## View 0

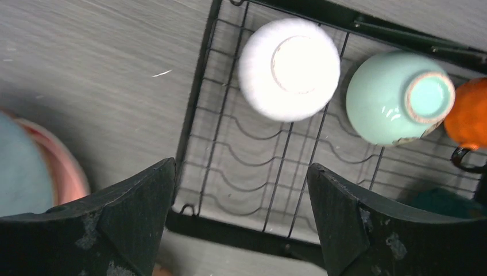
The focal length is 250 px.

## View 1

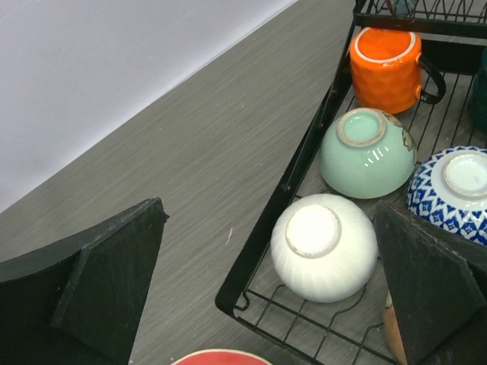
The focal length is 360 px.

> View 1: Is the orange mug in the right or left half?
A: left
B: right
B
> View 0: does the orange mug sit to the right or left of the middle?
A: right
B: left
A
